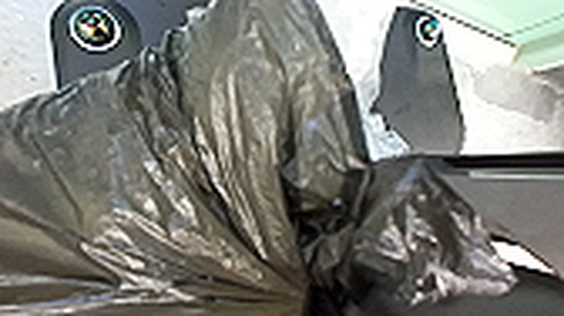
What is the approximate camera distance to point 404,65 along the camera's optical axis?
56.6cm

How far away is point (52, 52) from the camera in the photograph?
38.2 centimetres

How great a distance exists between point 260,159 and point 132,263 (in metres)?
0.071

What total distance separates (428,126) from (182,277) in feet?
1.856

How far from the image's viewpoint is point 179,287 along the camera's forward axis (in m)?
0.130

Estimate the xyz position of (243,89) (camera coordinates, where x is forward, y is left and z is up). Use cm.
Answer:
(13.2, 1.7, 3.0)

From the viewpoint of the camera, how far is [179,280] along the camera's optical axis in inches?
5.11

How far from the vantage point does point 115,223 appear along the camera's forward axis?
0.130 m

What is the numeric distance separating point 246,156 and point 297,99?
0.033 meters

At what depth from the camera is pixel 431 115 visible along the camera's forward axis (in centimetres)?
58.5

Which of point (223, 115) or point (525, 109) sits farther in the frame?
point (525, 109)

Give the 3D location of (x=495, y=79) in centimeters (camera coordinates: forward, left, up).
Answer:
(105.4, -73.9, 27.4)

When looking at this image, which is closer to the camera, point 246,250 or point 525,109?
point 246,250

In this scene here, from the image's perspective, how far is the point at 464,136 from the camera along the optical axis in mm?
603

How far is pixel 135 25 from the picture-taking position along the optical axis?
392 mm

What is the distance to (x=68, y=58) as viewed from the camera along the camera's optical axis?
370 mm

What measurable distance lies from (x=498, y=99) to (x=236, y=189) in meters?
1.235

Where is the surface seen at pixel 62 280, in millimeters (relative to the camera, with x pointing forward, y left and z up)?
(131, 95, -53)

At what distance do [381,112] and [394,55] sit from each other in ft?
0.373

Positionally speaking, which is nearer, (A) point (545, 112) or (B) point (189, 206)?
(B) point (189, 206)
